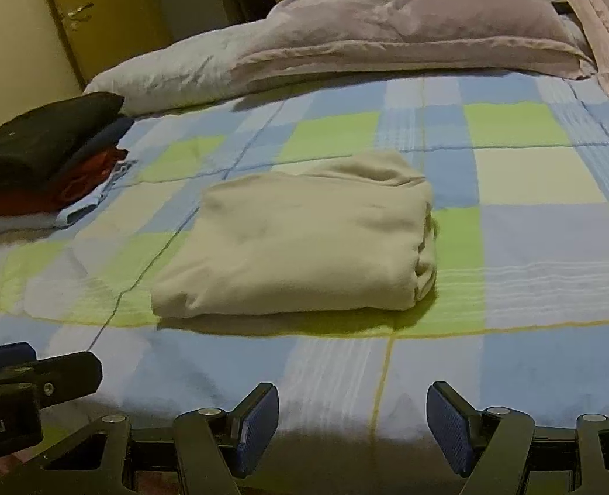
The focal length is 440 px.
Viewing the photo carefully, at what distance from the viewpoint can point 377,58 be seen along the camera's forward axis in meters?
0.83

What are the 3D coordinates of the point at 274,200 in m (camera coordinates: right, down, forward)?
(-0.029, -0.046, 0.429)

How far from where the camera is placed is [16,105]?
160.6 cm

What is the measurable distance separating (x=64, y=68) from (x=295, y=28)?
163.4cm

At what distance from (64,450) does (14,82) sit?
2141 mm

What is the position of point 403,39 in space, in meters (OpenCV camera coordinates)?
(0.189, -0.425, 0.802)

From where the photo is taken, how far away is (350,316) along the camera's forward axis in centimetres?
34.7

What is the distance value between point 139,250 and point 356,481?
0.40 meters

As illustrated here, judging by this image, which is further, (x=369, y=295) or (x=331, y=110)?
(x=331, y=110)

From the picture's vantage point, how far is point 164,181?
727 mm

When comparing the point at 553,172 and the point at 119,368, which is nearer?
the point at 119,368

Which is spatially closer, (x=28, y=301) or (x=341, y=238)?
(x=341, y=238)

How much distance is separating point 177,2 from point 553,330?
12.816ft

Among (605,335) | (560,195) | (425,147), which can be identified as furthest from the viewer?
(425,147)

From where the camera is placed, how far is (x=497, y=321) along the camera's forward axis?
0.995 feet

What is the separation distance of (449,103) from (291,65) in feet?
1.15

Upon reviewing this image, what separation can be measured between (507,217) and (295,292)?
0.23m

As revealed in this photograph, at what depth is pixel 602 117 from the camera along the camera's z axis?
562 millimetres

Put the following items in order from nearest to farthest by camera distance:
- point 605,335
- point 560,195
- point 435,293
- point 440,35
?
point 605,335 < point 435,293 < point 560,195 < point 440,35

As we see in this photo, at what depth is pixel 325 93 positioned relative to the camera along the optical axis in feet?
2.87

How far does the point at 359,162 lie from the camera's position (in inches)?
17.47

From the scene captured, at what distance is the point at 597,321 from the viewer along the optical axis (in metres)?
0.27

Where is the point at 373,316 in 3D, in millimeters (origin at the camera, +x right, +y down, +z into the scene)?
(55, 55, 342)
